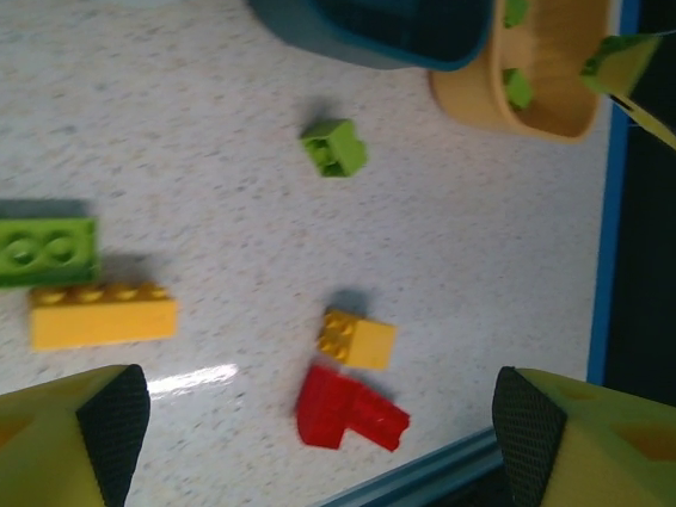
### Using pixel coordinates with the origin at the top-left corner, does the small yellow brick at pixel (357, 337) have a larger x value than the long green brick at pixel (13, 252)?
Yes

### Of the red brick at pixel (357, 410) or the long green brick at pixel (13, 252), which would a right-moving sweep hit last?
The red brick

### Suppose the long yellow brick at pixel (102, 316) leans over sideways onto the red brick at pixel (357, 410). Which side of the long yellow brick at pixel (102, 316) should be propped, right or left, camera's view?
Right

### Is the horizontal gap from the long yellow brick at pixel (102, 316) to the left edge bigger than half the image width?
No

